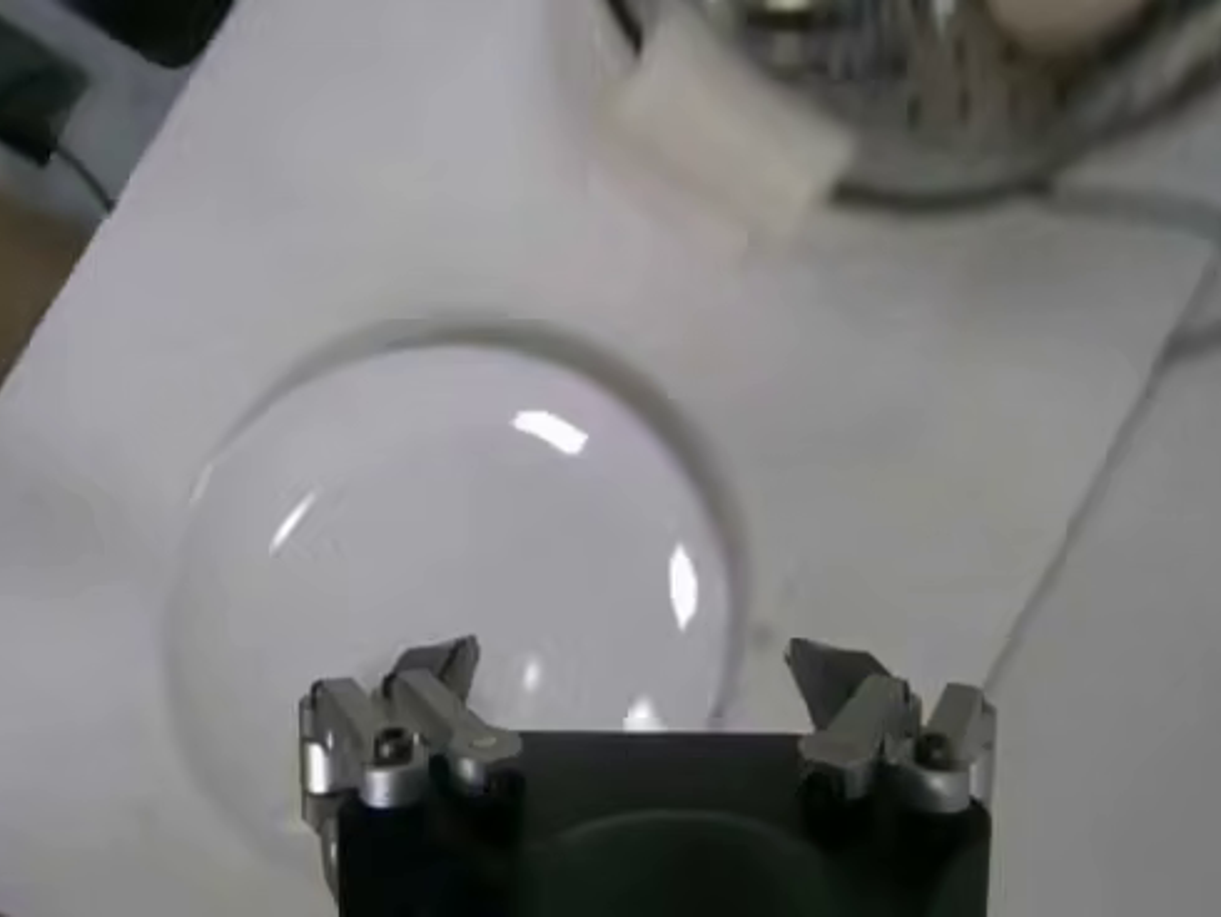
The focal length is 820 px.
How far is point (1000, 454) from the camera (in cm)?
51.3
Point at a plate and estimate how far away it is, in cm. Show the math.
Location: (467, 551)
Endpoints: (173, 630), (698, 501)
Size in pixels = √((698 − 173)² + (630 − 501)²) = 541 px
Physical size ≈ 29.5 cm
Distance = focal length × physical size / size in pixels = 820 × 29.5 / 541 = 44.7 cm
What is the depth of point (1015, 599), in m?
0.518
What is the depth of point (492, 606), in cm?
46.9
